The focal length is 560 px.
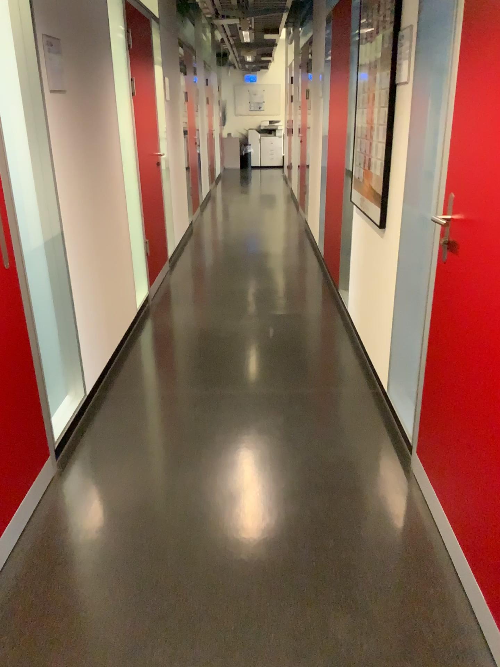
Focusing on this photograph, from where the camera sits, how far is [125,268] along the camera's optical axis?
3.57 meters

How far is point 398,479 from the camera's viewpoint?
225 cm

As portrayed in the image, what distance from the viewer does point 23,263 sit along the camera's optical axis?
6.72ft

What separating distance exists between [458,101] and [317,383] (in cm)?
177

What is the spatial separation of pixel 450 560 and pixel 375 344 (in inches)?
55.9

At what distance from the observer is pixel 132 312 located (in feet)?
12.7

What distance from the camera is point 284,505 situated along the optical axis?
212 cm

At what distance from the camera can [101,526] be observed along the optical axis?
2025mm

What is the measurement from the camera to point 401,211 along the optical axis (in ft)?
8.03

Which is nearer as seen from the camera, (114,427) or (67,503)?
(67,503)

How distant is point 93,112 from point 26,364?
1582 mm

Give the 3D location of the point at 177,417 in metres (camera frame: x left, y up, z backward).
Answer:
(0.36, -0.45, -2.77)

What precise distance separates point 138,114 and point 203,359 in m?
1.90

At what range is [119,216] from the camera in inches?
136

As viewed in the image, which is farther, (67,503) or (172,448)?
(172,448)

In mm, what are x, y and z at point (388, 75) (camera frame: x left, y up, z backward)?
(-628, 1131, -2508)

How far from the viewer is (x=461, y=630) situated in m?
1.60

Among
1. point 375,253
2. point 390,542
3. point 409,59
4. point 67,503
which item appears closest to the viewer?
point 390,542

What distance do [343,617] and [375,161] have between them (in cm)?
203

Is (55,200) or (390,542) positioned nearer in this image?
(390,542)

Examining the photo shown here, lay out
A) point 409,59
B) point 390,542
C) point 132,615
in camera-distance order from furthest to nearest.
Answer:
point 409,59 → point 390,542 → point 132,615

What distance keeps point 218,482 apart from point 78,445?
2.35 ft

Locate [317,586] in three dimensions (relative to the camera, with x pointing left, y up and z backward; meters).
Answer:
(-0.22, -0.82, -1.76)
